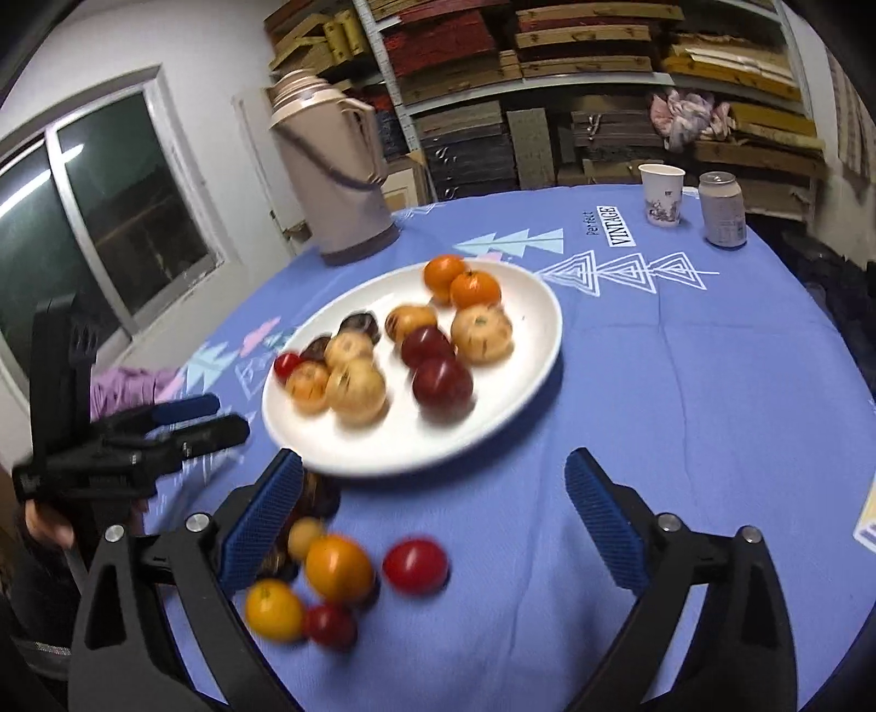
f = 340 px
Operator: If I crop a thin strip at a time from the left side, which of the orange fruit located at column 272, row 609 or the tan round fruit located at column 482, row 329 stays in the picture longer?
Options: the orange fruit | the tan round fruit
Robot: the tan round fruit
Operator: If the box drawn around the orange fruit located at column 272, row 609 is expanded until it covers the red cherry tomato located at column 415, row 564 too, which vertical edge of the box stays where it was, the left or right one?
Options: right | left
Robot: left
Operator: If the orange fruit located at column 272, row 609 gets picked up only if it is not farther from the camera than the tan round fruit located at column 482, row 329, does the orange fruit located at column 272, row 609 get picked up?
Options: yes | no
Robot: yes
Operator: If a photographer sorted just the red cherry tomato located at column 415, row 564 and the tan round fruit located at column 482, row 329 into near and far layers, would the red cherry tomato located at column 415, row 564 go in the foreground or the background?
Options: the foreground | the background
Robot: the foreground
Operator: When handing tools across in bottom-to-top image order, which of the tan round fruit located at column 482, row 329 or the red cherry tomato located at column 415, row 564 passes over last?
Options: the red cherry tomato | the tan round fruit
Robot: the tan round fruit
